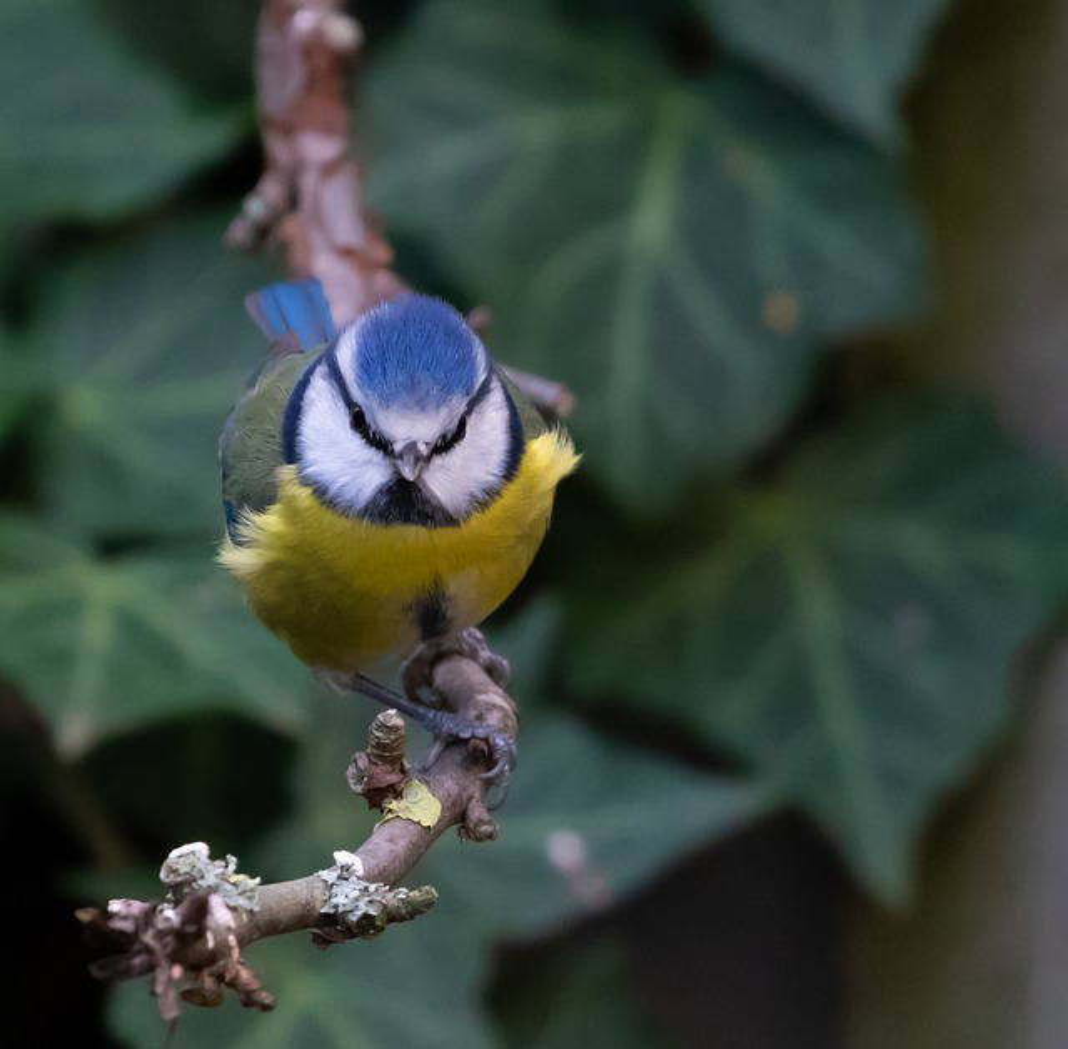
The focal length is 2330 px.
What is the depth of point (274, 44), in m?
0.309
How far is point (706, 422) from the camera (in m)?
0.367
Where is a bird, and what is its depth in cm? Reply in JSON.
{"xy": [384, 489], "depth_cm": 27.8}
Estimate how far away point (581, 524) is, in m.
0.397
